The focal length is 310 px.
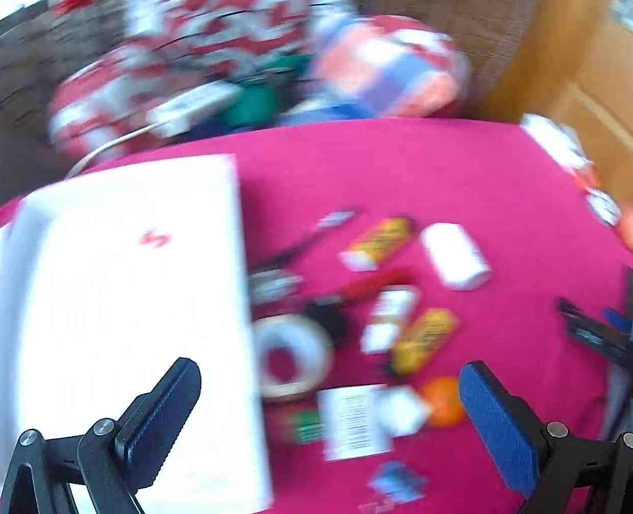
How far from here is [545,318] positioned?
0.261m

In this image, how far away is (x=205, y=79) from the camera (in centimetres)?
50.3

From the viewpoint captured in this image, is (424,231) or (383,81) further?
(383,81)

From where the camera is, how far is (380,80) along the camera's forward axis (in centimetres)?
45.6

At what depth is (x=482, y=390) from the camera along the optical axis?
8.0 centimetres

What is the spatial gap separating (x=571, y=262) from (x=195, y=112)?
53.4 centimetres

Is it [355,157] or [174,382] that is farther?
[355,157]

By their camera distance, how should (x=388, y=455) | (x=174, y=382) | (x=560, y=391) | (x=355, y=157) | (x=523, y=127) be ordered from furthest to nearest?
(x=523, y=127) > (x=355, y=157) > (x=560, y=391) > (x=388, y=455) > (x=174, y=382)

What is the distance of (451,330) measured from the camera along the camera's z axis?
0.801ft

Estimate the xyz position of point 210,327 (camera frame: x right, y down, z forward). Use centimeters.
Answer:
(-7.9, 5.1, 21.9)

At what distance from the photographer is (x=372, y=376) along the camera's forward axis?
0.216 metres

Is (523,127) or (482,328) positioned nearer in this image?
(482,328)

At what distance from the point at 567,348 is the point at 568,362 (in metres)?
0.017

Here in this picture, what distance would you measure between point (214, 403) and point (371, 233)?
20.1 cm

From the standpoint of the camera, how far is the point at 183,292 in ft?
0.761

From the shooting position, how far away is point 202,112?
14.31 inches

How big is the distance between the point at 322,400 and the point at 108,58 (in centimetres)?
53.5

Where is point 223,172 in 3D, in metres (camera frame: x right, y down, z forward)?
(-0.083, -0.076, 0.263)

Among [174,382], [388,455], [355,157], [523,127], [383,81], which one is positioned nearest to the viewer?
[174,382]

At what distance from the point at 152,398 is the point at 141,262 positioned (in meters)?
0.199

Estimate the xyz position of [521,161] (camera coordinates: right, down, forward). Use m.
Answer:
(0.346, -0.171, 0.431)

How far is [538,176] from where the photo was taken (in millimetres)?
418

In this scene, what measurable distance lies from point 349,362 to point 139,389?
0.158 meters
